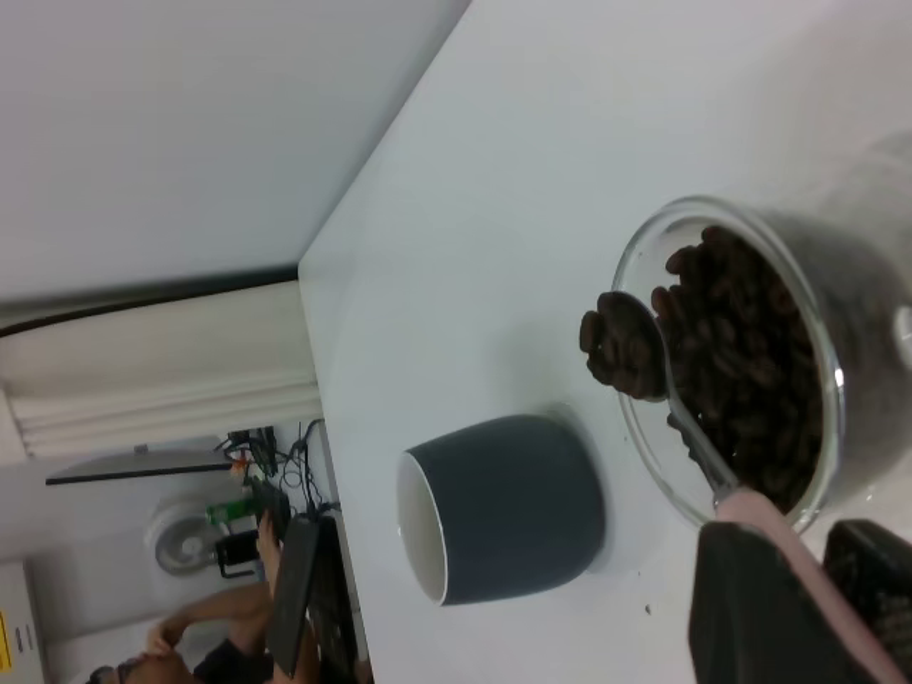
The span of the cup at pixel <502, 505> from edge to edge is 112 mm.
The z-distance from the camera to the cup at pixel <502, 505> is 415 mm.
